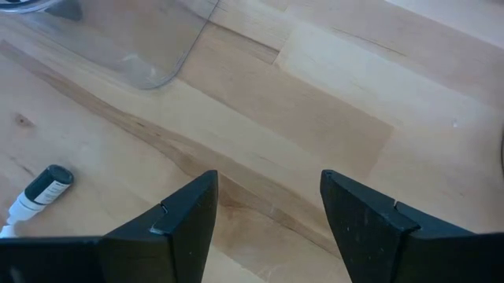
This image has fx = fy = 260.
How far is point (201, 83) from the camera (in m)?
0.198
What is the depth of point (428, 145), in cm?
17.3
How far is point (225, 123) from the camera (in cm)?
19.0
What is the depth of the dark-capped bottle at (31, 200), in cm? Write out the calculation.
Actual size: about 1.9 cm
Opposite edges: (22, 190), (41, 211)
Size in pixels = sqrt((41 - 22)^2 + (211 - 190)^2) = 28 px
Depth = focal length * actual size / size in pixels = 260 * 1.9 / 28 = 17.6 cm
